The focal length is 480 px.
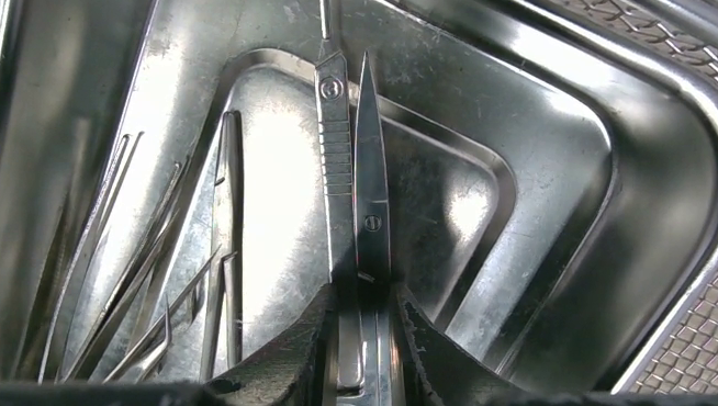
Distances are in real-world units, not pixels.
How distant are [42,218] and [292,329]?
3.54 inches

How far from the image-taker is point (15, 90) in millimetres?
108

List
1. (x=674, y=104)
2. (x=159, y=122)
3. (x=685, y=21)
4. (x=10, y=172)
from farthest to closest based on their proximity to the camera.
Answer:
1. (x=159, y=122)
2. (x=10, y=172)
3. (x=674, y=104)
4. (x=685, y=21)

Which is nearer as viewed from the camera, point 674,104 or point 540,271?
point 674,104

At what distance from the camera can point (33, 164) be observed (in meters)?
0.13

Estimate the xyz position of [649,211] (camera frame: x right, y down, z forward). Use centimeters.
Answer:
(7.9, 0.2, 12.4)

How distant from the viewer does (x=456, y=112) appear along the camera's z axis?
13.9 cm

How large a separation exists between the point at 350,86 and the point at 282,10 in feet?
0.09

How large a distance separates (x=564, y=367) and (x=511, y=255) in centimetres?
3.7

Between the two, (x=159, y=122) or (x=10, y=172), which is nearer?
(x=10, y=172)

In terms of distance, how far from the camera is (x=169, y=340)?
161mm

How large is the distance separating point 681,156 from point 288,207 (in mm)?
106

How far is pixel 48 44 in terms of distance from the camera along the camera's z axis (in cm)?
11.3

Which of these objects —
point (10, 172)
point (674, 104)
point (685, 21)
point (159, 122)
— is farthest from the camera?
point (159, 122)

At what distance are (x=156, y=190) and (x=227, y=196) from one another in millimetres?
22

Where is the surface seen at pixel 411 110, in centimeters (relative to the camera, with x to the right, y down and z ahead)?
(1.5, -2.7, 14.0)

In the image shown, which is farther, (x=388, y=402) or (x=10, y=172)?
(x=388, y=402)

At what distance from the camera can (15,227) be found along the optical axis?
0.431 feet

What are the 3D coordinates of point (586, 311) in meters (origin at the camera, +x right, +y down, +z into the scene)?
(0.067, 0.032, 0.135)

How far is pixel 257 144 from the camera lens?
0.14m

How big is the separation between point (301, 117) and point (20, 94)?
6.7cm

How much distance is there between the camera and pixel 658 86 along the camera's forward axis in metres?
0.10

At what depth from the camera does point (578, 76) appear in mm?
129
